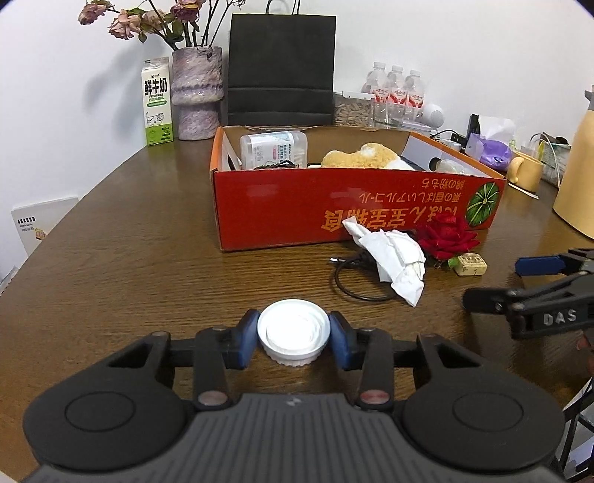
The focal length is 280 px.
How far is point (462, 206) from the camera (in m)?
0.262
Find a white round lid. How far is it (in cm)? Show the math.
Location: (293, 330)
Endpoints: (257, 323), (327, 341)
Size in the image = sqrt((327 - 257)**2 + (341 - 323)**2) = 72 px
Actual size ~ 3.8 cm
Distance from the camera = focal length * actual size / size in the image = 280 * 3.8 / 72 = 14.8 cm
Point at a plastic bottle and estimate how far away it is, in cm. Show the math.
Location: (272, 149)
Endpoints: (240, 151), (307, 148)
Size in the image = sqrt((307 - 240)**2 + (151 - 148)**2) = 67 px
Actual size ~ 8.8 cm
Distance from the camera = focal length * actual size / size in the image = 280 * 8.8 / 67 = 36.8 cm
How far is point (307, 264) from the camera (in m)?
0.227
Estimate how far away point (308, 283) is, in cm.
20.8
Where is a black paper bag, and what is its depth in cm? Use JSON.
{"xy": [280, 68], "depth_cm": 56.2}
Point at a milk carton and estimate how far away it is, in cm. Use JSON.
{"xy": [158, 102], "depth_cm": 56.7}
